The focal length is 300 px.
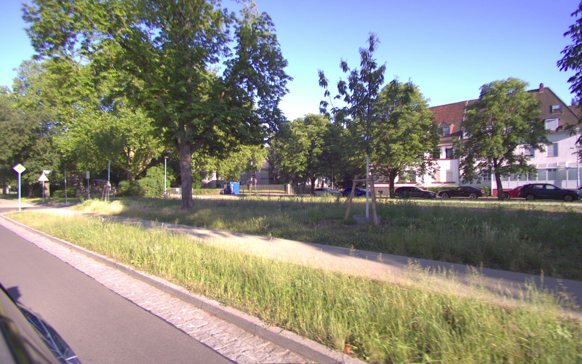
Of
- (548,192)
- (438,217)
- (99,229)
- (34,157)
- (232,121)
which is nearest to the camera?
(438,217)

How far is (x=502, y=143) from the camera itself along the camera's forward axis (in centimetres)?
2537

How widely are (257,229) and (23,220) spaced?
1463 cm

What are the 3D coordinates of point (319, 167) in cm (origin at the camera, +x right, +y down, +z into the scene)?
(417, -167, 3823)

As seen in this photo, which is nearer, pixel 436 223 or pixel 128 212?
pixel 436 223

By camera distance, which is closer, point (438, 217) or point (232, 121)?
point (438, 217)

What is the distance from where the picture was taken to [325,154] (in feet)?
129

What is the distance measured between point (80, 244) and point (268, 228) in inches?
196

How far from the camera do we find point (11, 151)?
29.8 m

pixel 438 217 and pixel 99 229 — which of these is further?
pixel 99 229

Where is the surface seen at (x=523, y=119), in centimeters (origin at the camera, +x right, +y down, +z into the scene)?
(1952, -492, 2494)

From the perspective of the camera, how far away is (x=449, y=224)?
314 inches

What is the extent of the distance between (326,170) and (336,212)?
2596 cm

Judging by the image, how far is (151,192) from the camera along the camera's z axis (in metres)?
41.3

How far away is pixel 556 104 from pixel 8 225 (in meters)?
54.1

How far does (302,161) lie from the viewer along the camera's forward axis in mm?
37822

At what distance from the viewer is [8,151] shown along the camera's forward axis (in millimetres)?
29609

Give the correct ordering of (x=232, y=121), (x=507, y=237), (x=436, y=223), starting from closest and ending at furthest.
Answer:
1. (x=507, y=237)
2. (x=436, y=223)
3. (x=232, y=121)

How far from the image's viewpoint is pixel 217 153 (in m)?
19.2

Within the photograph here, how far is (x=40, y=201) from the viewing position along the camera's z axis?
1460 inches

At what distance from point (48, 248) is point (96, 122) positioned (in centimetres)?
3328

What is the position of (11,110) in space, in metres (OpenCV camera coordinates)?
(-27.17, -6.76, 29.87)

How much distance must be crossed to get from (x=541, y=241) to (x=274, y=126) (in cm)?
1377
